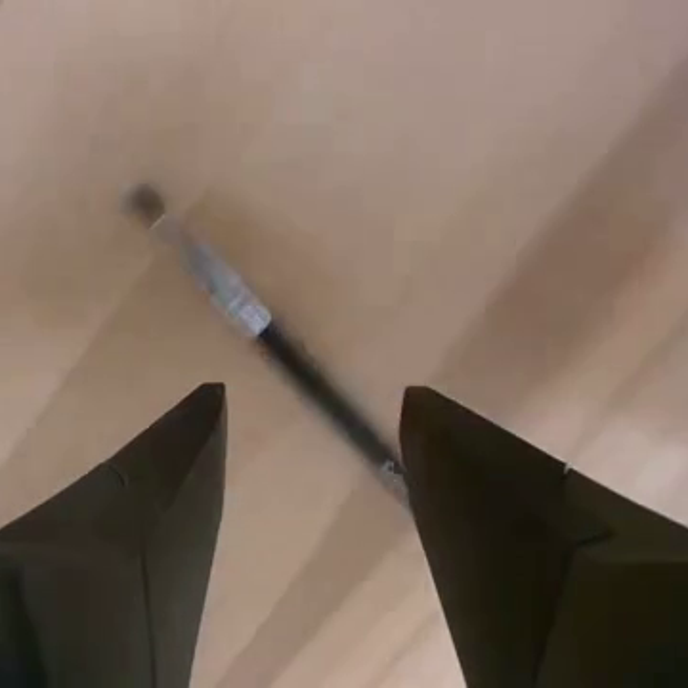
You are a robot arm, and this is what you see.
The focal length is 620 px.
The thin dark-handled paintbrush near column 257, row 325: nearer than 2 in to the end effector's fingertips? Answer in JSON.
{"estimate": true}
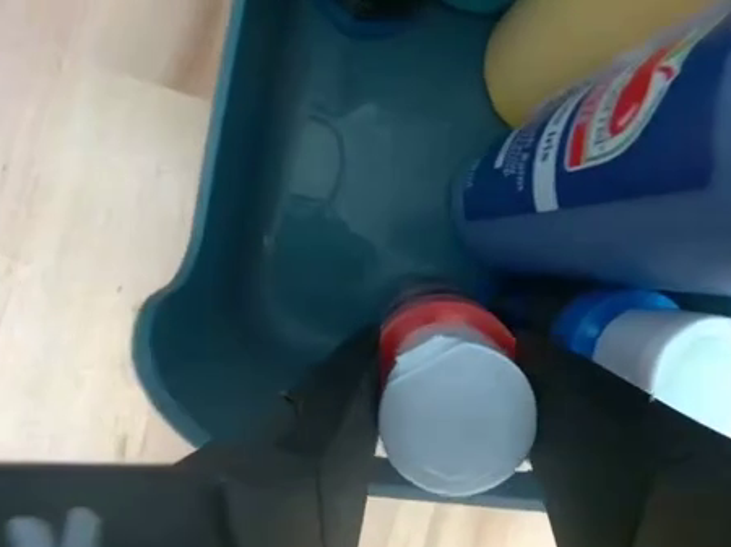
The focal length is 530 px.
The teal tray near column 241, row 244: nearer than 2 in to the end effector's fingertips? Answer in JSON.
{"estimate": false}
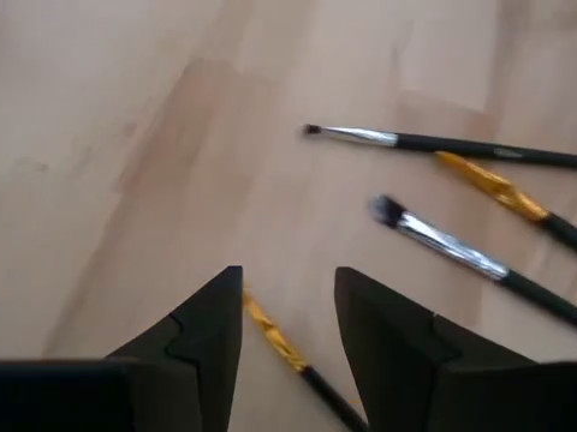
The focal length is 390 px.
The thin gold-ferruled paintbrush near column 278, row 339: nearer than 3 in to the end effector's fingertips? Answer in JSON.
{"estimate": true}
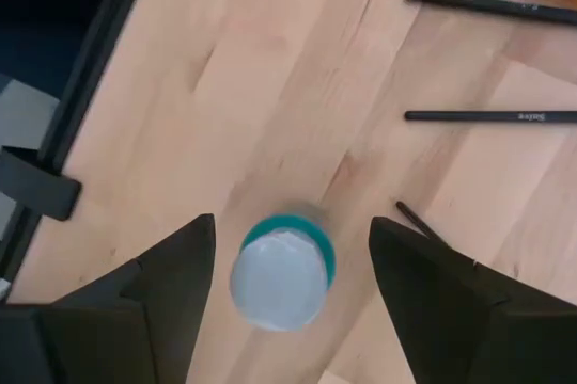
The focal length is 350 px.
The white cap: nearer than 1.1 in to the end effector's fingertips? Answer in JSON.
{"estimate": true}
